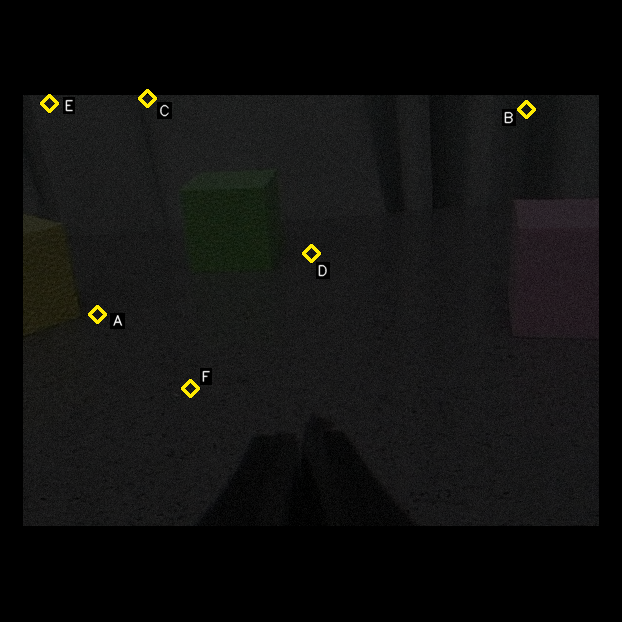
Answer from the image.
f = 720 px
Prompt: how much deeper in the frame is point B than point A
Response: 213 mm

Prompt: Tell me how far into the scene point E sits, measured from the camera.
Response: 590 mm

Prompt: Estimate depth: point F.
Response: 346 mm

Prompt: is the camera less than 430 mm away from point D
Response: nope

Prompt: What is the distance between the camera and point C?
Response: 609 mm

